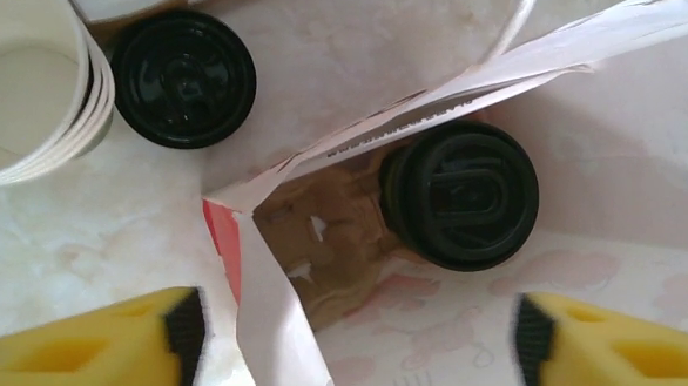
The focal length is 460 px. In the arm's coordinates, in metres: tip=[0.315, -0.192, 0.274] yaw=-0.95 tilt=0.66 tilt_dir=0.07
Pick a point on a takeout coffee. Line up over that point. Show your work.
Takeout coffee: pixel (460, 194)
Going straight down, the gripper lands at: (224, 223)
Error right in the image ≈ 0.118 m
Error up in the image ≈ 0.022 m
Image right, in the arm's axes = (cos(yaw), sin(yaw)) = (cos(-0.95), sin(-0.95)) = (0.582, -0.813)
Image up, in the arm's axes = (-sin(yaw), cos(yaw)) = (0.813, 0.582)
Move = error right × image right + error up × image up = 0.118 × (0.582, -0.813) + 0.022 × (0.813, 0.582) = (0.087, -0.083) m
New position = tip + move = (0.315, -0.192) + (0.087, -0.083) = (0.402, -0.275) m
Distance to move = √(0.087² + (-0.083)²) = 0.120 m
Lined up before the move (within 0.02 m)? 0.120 ≥ 0.02, so no
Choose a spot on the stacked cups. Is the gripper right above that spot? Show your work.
Stacked cups: pixel (34, 81)
Going straight down, the gripper lands at: (224, 223)
Error right in the image ≈ -0.110 m
Error up in the image ≈ 0.084 m
Image right, in the arm's axes = (cos(yaw), sin(yaw)) = (cos(-0.95), sin(-0.95)) = (0.582, -0.813)
Image up, in the arm's axes = (-sin(yaw), cos(yaw)) = (0.813, 0.582)
Move = error right × image right + error up × image up = -0.110 × (0.582, -0.813) + 0.084 × (0.813, 0.582) = (0.004, 0.138) m
New position = tip + move = (0.315, -0.192) + (0.004, 0.138) = (0.319, -0.054) m
Distance to move = √(0.004² + 0.138²) = 0.138 m
Lined up (within 0.02 m)? 0.138 ≥ 0.02, so no
